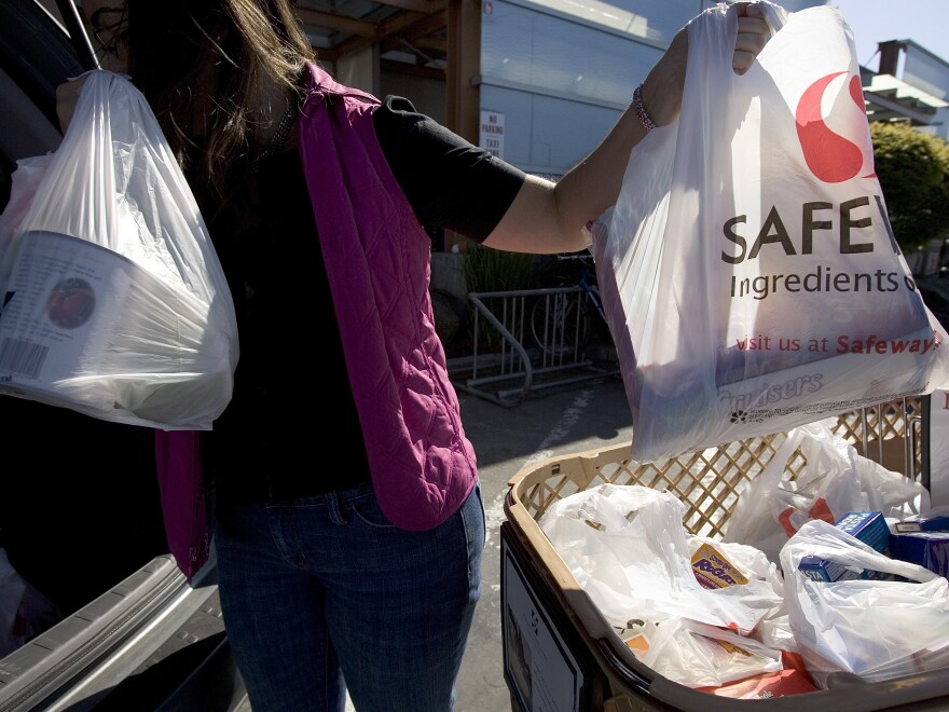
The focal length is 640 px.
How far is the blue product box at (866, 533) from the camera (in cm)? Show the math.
Endpoints: (837, 521), (888, 552)
Real span ≈ 11.8 cm
Span in the image = sqrt((888 - 837)^2 + (552 - 521)^2) = 60 px
Depth = focal length * real span / span in the image = 640 * 11.8 / 60 = 125.9 cm
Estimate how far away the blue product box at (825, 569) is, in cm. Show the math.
Endpoints: (801, 559), (861, 577)
Real span ≈ 10.6 cm
Span in the image = sqrt((861 - 801)^2 + (577 - 559)^2) = 63 px
Depth = focal length * real span / span in the image = 640 * 10.6 / 63 = 107.7 cm
